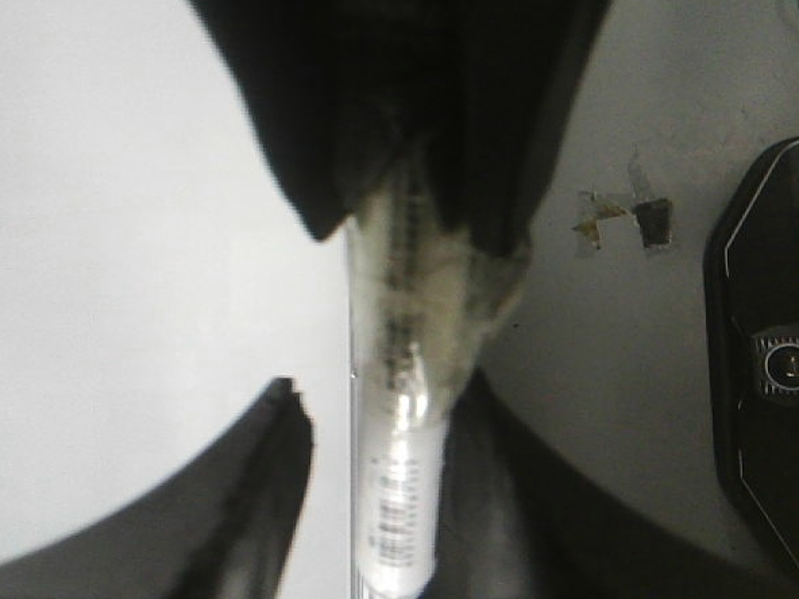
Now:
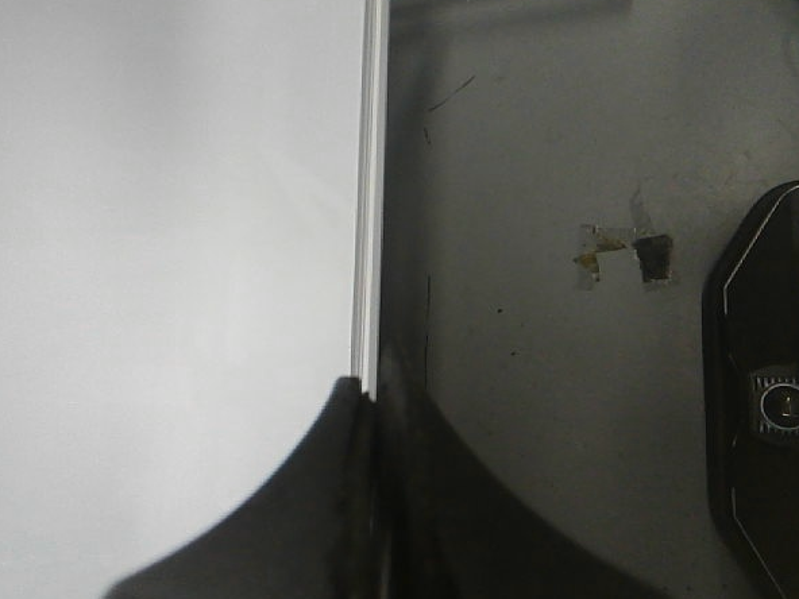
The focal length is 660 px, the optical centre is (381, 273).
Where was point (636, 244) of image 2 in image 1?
[635, 210]
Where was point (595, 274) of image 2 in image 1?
[596, 242]
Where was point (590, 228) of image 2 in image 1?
[589, 195]
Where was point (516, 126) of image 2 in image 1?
hidden
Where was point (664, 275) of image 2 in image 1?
[665, 240]
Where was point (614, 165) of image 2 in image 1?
[610, 130]
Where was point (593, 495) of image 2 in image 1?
[600, 462]
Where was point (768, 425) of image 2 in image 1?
[773, 386]
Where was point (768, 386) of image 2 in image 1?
[772, 347]
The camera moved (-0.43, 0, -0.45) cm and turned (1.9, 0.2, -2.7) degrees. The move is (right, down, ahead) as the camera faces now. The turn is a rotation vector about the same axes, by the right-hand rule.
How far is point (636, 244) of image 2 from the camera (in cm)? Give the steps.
Same point in image 1: (635, 210)
Lens distortion: small
With the camera's turn undone = (635, 210) rotated by (-1.9, -0.2, 2.7) degrees = (634, 244)
Parallax in x = 634 − 636 = -2 px, too small to triangulate
Estimated depth ≈ 93.3 cm
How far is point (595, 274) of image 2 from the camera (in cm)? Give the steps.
Same point in image 1: (596, 242)
Lens distortion: small
With the camera's turn undone = (596, 242) rotated by (-1.9, -0.2, 2.7) degrees = (594, 274)
Parallax in x = 594 − 595 = -1 px, too small to triangulate
Estimated depth ≈ 94.5 cm
